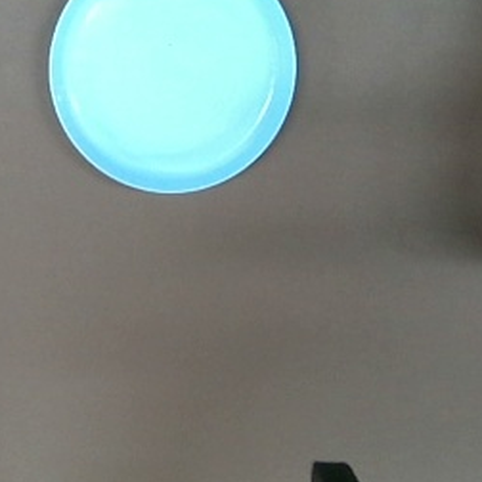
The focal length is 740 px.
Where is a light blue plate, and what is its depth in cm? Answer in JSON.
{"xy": [173, 44], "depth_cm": 55.8}
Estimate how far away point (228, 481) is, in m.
0.67
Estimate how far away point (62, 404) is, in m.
0.64
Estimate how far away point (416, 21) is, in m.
0.56
